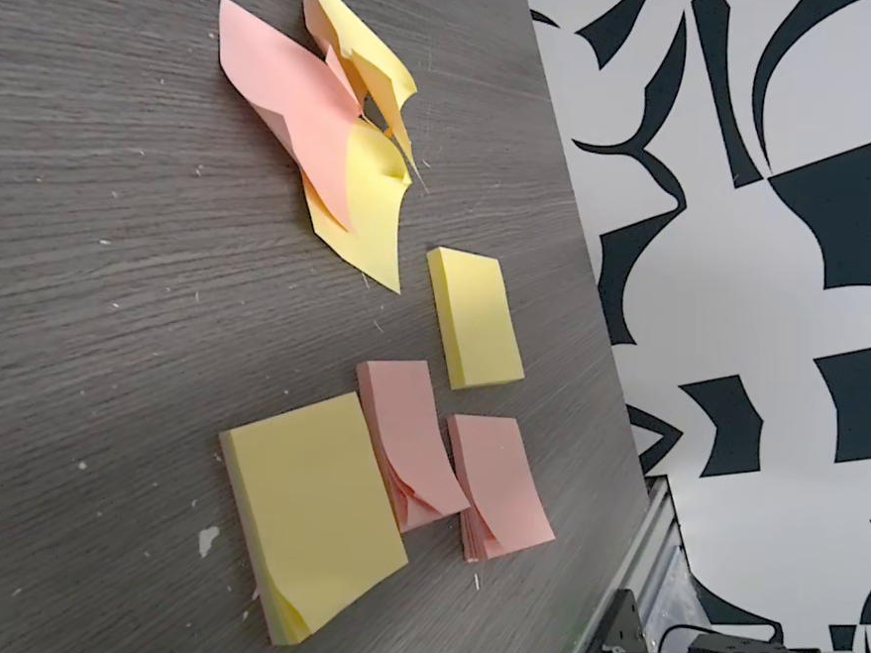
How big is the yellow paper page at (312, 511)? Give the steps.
True span ≈ 7.5 cm
Edges: (283, 414), (342, 609)
Apparent span = sqrt((342 - 283)^2 + (609 - 414)^2) = 204 px
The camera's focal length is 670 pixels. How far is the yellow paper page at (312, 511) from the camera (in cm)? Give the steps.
Depth = focal length * true span / apparent span = 670 * 7.5 / 204 = 24.6 cm
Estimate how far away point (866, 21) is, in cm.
55.9
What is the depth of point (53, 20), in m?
0.210
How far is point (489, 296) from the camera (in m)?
0.421
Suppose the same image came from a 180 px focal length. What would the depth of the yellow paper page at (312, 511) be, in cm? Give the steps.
Depth = focal length * true span / apparent span = 180 * 7.5 / 204 = 6.6 cm
